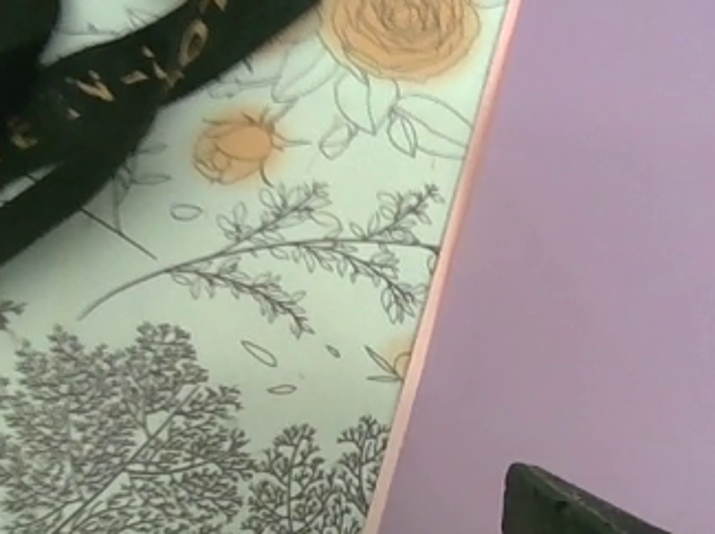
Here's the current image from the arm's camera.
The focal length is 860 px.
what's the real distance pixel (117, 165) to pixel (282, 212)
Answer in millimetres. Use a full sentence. Between pixel (117, 165) and pixel (282, 212), the distance is 41 mm.
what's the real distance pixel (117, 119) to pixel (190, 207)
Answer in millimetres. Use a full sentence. Between pixel (117, 119) and pixel (190, 207), the distance is 29 mm.
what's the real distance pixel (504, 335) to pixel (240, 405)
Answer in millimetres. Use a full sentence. Between pixel (504, 335) and pixel (240, 405), the distance is 61 mm.
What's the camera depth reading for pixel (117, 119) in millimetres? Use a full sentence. Pixel (117, 119) has a depth from the camera of 207 mm.
